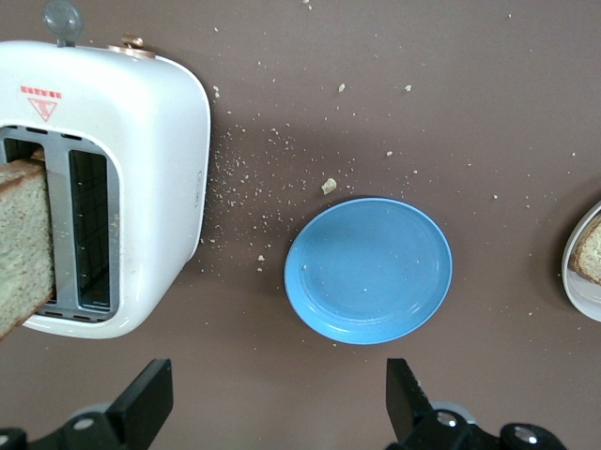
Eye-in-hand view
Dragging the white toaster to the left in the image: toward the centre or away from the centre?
Away from the centre
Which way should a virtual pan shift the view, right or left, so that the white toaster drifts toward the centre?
Left
